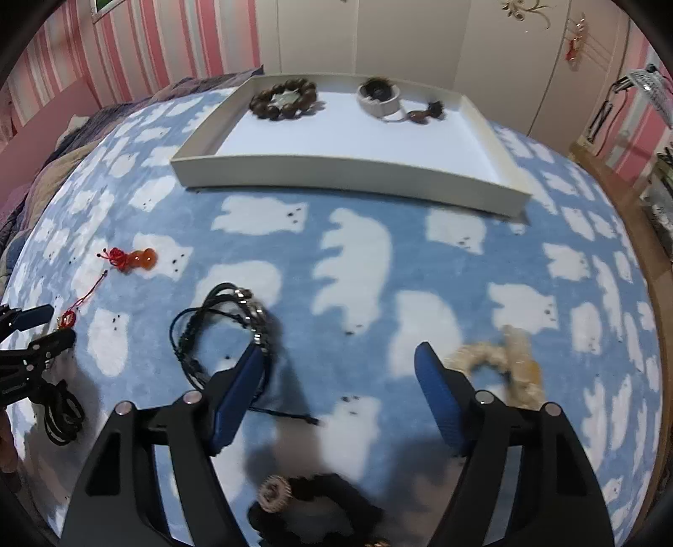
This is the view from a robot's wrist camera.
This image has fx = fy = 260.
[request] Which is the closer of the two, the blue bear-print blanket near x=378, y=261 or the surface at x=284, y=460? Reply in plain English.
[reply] Going with the surface at x=284, y=460.
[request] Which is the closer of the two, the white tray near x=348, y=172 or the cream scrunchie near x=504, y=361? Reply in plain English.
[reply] Going with the cream scrunchie.
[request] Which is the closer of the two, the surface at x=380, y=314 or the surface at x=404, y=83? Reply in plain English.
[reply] Going with the surface at x=380, y=314.
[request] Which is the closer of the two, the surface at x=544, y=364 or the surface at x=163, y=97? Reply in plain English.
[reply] Going with the surface at x=544, y=364.
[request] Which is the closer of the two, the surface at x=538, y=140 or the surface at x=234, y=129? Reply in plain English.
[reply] Going with the surface at x=234, y=129.
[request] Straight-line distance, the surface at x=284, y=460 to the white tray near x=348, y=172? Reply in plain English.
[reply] Best guess: 19.7 cm.
